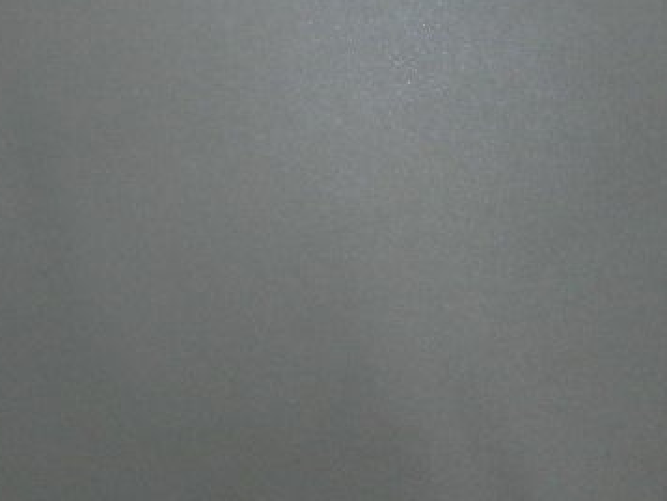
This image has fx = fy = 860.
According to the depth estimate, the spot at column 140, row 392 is 10.1in from the camera.
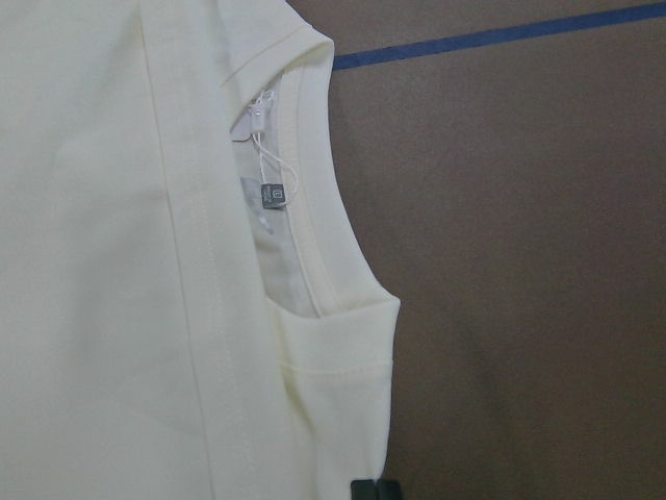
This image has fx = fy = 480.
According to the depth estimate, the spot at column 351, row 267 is 9.0in from the camera.
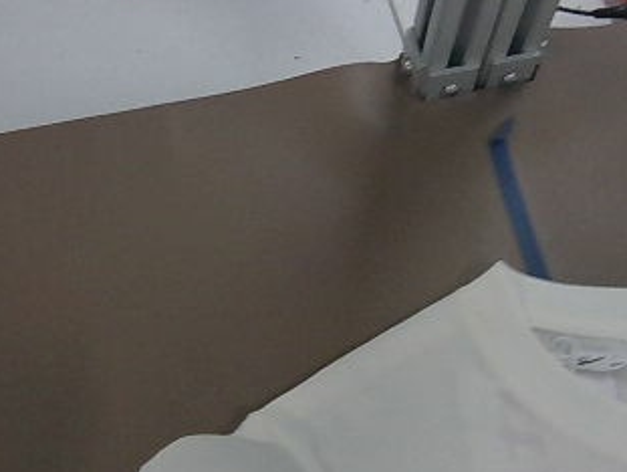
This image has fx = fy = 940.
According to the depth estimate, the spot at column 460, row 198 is 18.3in from the camera.
